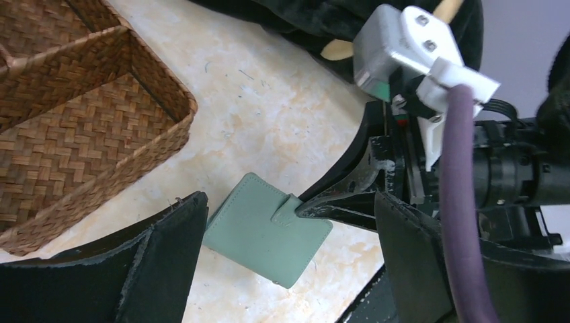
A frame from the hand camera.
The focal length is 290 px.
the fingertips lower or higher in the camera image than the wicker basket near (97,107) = lower
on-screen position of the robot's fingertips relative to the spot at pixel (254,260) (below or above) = above
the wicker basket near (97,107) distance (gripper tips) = 0.27 metres
